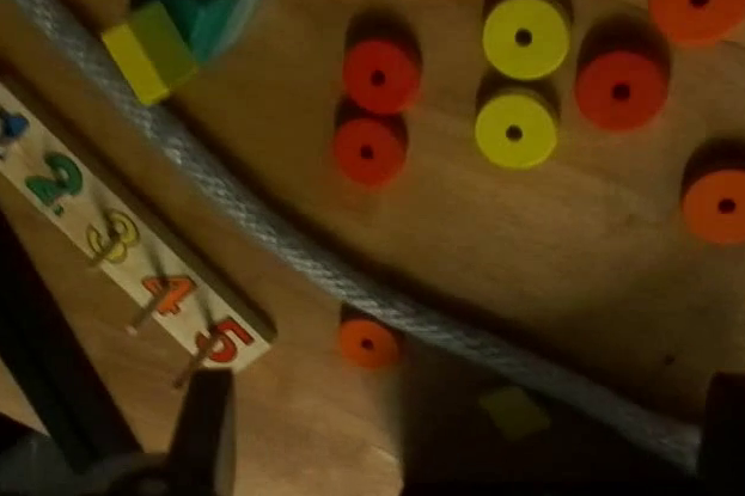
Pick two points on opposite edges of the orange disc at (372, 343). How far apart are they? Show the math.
Real size: about 3.5 cm
Edges: (339, 343), (398, 343)
Size in the image = 398 - 339 = 59 px
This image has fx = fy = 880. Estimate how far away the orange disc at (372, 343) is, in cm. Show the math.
Distance from the camera = focal length * real size / size in the image = 880 * 3.5 / 59 = 52.2 cm
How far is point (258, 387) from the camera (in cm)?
57.7
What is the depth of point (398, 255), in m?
0.468
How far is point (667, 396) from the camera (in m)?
0.451
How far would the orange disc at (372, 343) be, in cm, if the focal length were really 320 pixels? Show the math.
Distance from the camera = focal length * real size / size in the image = 320 * 3.5 / 59 = 19.0 cm
